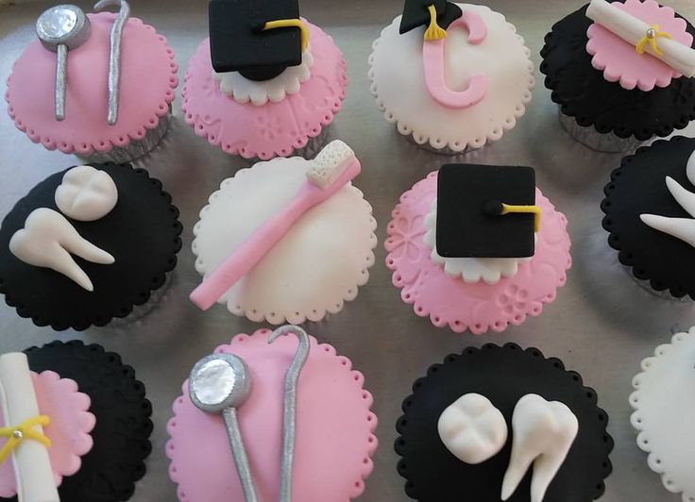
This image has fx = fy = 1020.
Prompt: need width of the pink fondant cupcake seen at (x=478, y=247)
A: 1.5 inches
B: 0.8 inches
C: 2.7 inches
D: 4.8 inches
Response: C: 2.7 inches

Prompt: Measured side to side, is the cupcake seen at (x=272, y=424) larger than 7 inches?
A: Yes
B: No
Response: B: No

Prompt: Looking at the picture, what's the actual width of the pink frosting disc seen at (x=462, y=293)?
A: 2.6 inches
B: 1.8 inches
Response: A: 2.6 inches

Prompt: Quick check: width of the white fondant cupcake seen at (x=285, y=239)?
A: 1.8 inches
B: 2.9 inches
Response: B: 2.9 inches

